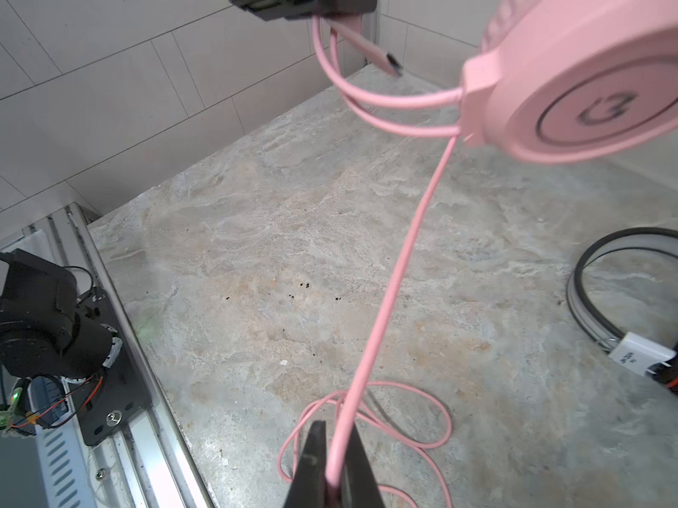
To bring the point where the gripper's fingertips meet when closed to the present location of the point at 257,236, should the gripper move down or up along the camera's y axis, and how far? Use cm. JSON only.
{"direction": "up", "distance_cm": 8.0}

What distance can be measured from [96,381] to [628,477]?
57.1 cm

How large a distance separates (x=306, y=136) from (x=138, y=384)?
477 mm

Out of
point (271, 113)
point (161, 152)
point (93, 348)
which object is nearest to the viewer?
point (93, 348)

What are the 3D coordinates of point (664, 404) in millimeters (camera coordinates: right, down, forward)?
(337, 146, 297)

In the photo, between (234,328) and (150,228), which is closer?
(234,328)

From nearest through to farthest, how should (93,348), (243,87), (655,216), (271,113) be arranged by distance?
(93,348), (655,216), (243,87), (271,113)

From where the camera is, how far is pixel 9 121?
0.42 meters

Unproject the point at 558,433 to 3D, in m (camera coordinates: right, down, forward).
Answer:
(0.223, 0.172, 0.286)

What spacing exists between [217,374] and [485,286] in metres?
0.36

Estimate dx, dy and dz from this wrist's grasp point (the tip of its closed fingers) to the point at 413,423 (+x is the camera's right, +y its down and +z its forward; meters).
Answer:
(0.083, 0.114, 0.207)

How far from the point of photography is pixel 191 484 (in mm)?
277

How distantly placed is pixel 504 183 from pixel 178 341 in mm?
537

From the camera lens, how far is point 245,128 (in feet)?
2.17

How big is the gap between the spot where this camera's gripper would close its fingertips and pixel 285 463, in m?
0.25

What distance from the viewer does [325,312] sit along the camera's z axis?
37.4 cm

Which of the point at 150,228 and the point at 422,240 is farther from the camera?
the point at 150,228

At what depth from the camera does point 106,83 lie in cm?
46.8

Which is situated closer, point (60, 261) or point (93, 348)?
point (93, 348)

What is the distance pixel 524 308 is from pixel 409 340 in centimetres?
15.2

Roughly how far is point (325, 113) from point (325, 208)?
0.845 feet

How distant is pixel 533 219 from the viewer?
43.8 cm

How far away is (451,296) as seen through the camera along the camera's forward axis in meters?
0.38

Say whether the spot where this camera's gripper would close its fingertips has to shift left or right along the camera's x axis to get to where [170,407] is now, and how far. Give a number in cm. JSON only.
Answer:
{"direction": "left", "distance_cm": 19.4}

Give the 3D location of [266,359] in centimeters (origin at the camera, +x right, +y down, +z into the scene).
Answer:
(-9.0, 12.3, 34.4)

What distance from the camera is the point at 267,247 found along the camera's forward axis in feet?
1.44

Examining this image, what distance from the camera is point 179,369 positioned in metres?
0.34
